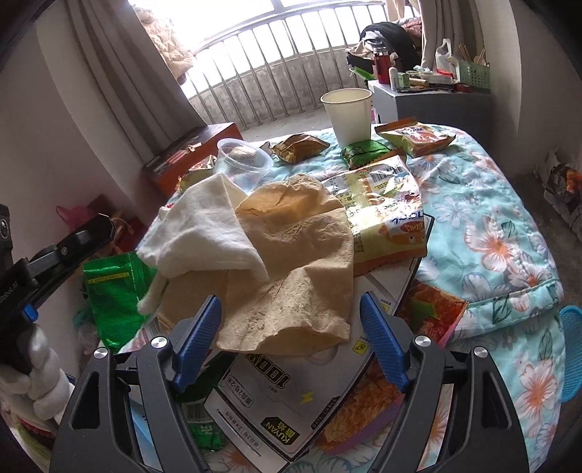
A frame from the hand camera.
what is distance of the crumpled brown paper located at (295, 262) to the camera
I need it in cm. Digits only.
13.2
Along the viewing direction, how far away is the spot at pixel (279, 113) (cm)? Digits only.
202.0
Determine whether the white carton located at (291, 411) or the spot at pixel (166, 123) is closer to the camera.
white carton located at (291, 411)
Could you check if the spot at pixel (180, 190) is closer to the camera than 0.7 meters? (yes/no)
yes
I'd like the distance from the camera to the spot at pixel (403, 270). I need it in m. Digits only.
0.125
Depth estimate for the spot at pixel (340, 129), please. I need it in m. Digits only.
0.289
